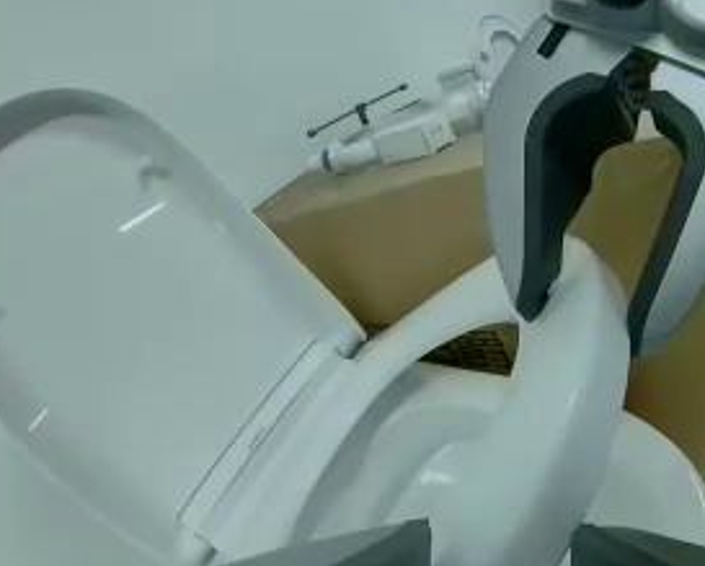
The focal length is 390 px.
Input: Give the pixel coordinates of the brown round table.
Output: The camera can't see the brown round table from here.
Input: Compare the depth of the surface at column 600, row 456 and the surface at column 556, row 127. Which is farther?
Output: The surface at column 556, row 127, I'd say.
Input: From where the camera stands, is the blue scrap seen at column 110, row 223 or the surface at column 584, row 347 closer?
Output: I don't see the blue scrap anywhere in the frame.
Input: From where the camera stands, is the surface at column 564, row 391 or the cardboard box seen at column 362, row 236 closer?
Output: The surface at column 564, row 391, it seems.
Input: What's the range from the camera to the seat seen at column 543, row 417?
Output: Around 4 in.
